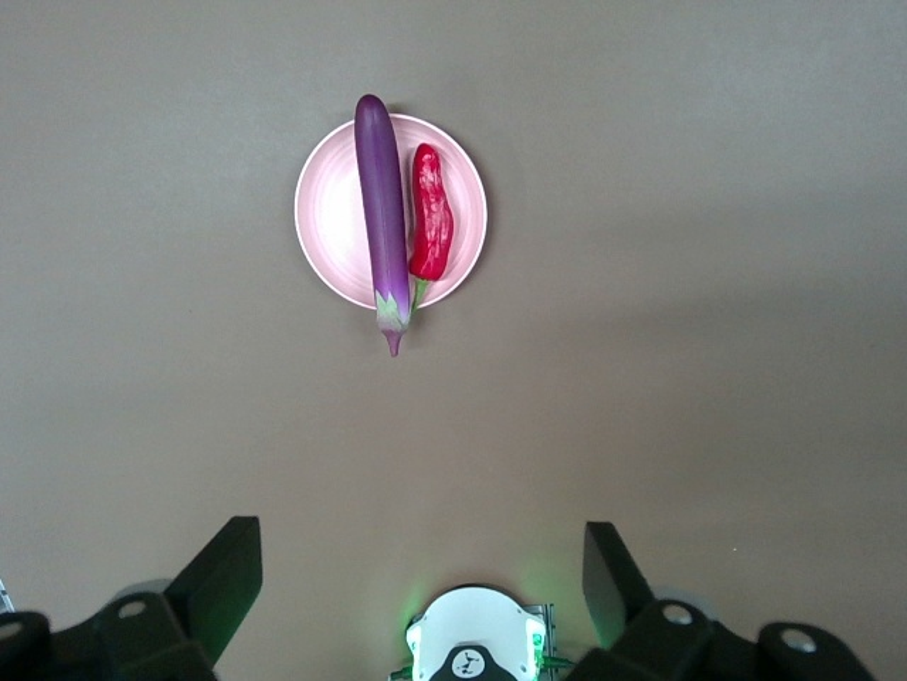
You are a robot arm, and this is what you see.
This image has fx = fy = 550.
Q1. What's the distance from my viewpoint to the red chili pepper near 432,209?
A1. Close to 53.9cm.

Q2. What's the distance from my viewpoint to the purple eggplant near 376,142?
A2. Close to 50.8cm.

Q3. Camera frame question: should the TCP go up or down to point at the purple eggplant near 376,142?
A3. Shift up, then it points at the purple eggplant near 376,142.

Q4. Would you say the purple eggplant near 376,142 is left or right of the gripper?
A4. Left, judging by the image.

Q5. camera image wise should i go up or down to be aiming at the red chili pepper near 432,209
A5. Nudge it up.

